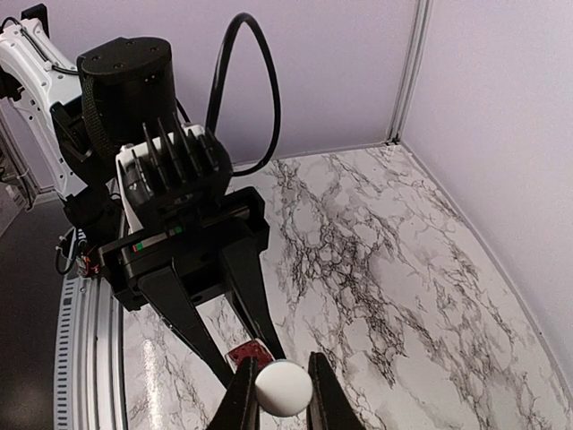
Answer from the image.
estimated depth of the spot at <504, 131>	47.9 centimetres
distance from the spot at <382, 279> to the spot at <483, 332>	21.2 centimetres
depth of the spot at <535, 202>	43.3 centimetres
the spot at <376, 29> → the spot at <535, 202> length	51.5 centimetres
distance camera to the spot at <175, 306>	13.9 centimetres
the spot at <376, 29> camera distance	61.8 centimetres
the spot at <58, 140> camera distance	23.0 centimetres
